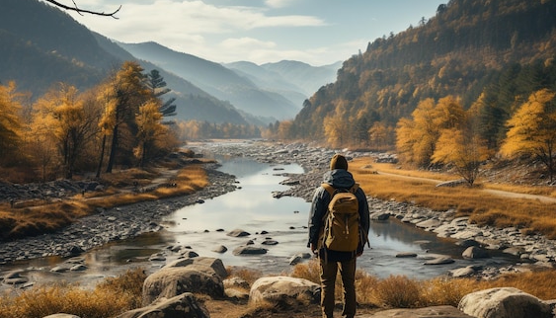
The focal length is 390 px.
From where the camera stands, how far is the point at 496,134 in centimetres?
6601

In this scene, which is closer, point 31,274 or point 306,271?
point 306,271

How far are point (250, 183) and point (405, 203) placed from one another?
28.6m

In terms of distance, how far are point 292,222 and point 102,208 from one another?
1817cm

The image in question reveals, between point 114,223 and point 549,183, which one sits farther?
point 549,183

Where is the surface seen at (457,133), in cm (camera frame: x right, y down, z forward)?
(2396, -336, 5296)

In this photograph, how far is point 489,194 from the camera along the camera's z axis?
41596 millimetres

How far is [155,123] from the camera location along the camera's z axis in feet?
193

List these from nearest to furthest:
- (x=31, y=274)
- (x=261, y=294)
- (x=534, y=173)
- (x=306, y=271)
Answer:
(x=261, y=294) → (x=306, y=271) → (x=31, y=274) → (x=534, y=173)

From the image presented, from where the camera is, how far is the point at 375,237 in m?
29.4

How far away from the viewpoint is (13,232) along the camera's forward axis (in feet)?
87.0

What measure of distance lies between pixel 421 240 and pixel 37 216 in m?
28.9

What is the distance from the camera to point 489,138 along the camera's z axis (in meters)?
67.4

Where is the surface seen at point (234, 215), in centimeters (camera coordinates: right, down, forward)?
(-424, 553, 3822)

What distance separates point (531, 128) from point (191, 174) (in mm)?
48704

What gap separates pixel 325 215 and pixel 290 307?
141 inches

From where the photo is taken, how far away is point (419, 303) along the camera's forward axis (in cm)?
982

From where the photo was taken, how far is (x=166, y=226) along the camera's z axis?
32.8 m

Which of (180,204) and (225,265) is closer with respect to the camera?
(225,265)

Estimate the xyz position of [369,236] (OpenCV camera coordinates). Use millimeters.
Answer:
(6806, 5758, 29353)

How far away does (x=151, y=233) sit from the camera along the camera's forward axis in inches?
1195

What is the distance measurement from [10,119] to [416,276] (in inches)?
1787

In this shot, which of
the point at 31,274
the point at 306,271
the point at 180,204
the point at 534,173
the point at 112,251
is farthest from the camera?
the point at 534,173
